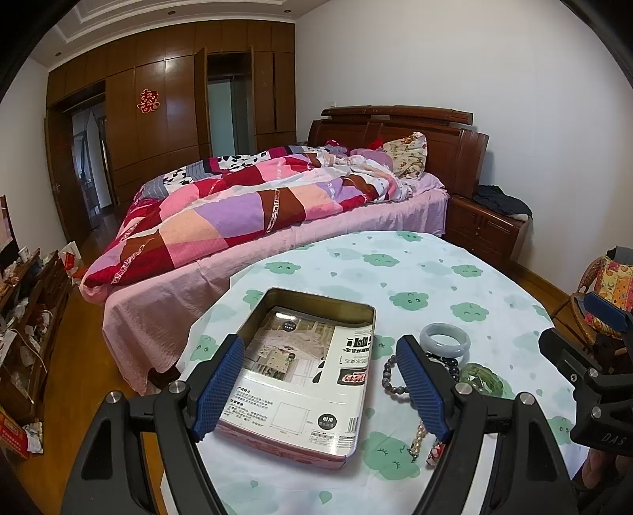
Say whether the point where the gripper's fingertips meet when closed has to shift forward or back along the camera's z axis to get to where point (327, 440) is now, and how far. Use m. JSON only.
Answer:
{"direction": "forward", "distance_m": 0.063}

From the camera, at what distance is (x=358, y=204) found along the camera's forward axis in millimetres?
1137

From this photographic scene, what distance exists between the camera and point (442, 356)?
258 mm

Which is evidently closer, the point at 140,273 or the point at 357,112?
the point at 140,273

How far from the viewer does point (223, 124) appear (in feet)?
10.20

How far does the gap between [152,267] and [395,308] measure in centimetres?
74.1

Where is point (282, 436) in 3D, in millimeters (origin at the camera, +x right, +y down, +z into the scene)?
(-35, 157, 195)

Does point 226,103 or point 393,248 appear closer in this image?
point 393,248

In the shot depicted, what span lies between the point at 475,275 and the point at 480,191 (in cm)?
131.2

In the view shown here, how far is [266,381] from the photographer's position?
0.825 ft

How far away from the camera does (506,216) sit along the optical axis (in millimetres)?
1114

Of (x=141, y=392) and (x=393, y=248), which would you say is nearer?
(x=393, y=248)

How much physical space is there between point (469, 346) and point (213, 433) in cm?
31.5

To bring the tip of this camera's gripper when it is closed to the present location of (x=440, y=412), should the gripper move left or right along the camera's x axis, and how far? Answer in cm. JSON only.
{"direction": "right", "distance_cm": 4.0}

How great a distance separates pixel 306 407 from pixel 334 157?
1624mm

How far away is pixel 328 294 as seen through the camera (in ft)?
1.28

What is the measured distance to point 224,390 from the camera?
85 mm

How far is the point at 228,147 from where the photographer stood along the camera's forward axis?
3361 mm

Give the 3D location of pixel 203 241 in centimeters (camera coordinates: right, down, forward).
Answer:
(-39.4, -10.8, 76.0)

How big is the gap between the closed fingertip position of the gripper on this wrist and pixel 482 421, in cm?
9.4

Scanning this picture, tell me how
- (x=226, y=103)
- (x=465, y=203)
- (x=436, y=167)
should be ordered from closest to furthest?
(x=465, y=203), (x=436, y=167), (x=226, y=103)

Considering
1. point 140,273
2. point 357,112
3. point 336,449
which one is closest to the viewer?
point 336,449

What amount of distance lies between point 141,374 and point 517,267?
7.468 feet

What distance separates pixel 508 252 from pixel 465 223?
343mm

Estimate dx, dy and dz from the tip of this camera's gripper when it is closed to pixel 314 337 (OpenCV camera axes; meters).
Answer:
(-0.005, 0.050, 0.183)

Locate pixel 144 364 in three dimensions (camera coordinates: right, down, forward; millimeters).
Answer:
(-649, 340, 690)

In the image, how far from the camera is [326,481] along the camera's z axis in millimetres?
157
